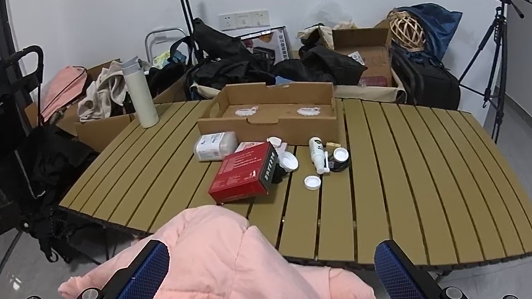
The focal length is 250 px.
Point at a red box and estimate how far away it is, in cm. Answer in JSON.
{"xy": [246, 174], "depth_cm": 39.4}
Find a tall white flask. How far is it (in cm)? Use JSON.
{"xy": [140, 93], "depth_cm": 62.7}
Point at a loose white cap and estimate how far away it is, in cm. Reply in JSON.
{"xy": [311, 182], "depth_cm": 44.2}
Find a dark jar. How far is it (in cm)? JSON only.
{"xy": [339, 167], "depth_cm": 46.5}
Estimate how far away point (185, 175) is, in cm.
50.0
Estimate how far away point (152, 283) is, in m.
0.087
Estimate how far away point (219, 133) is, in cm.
53.0
